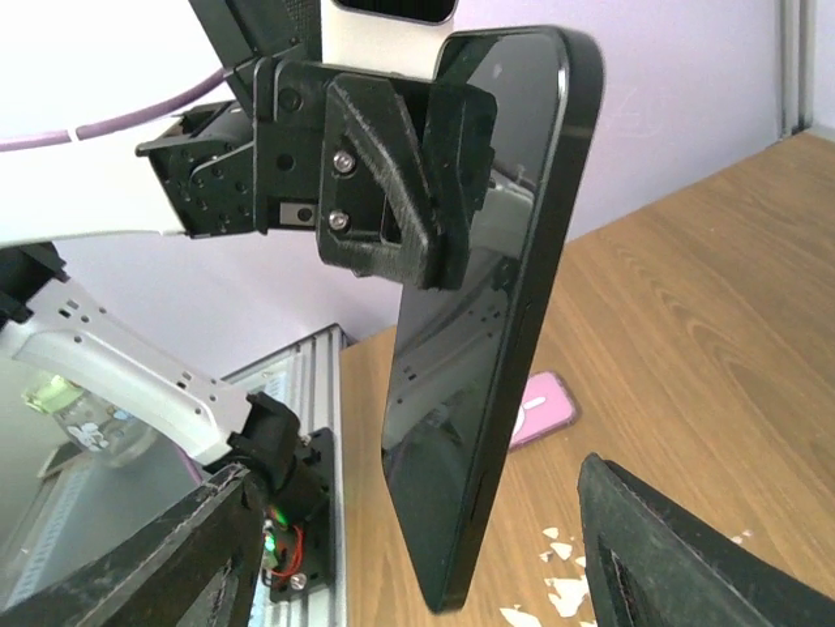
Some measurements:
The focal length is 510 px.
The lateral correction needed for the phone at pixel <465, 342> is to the right.
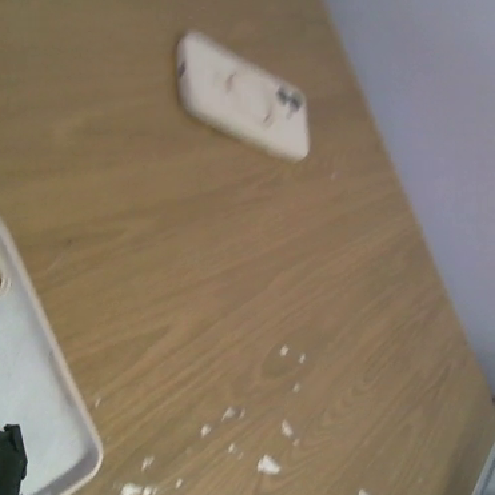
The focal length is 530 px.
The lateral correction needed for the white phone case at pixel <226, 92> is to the left.
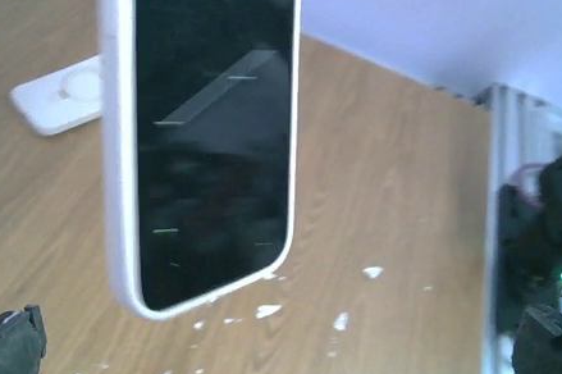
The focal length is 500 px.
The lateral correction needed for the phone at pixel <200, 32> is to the left.
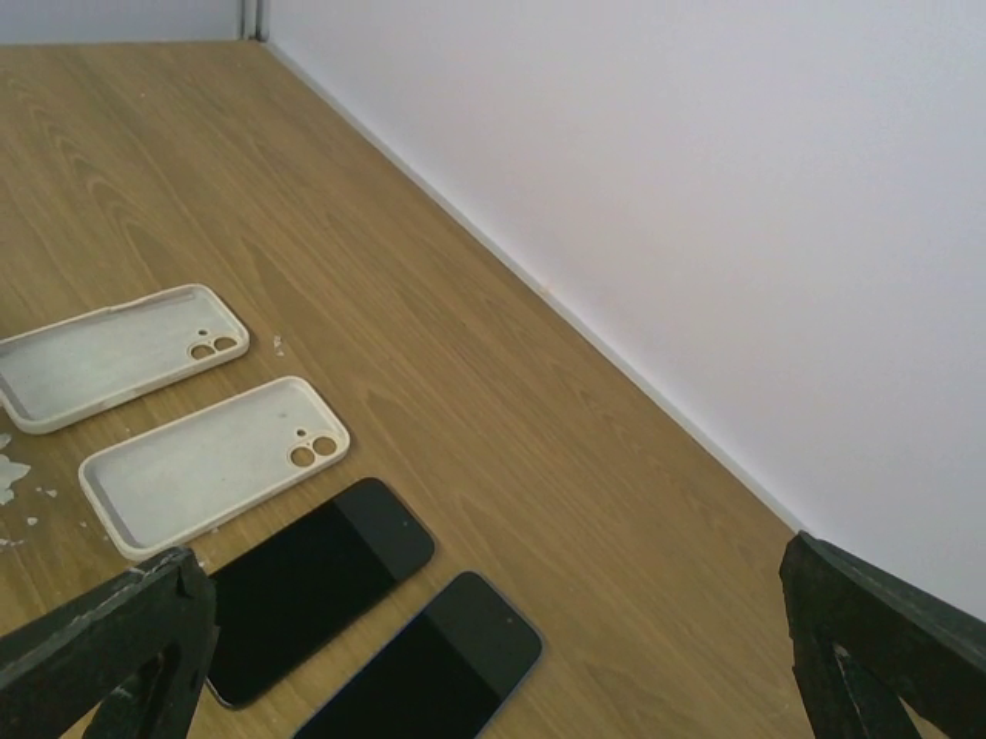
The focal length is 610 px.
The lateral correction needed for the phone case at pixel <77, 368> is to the left.
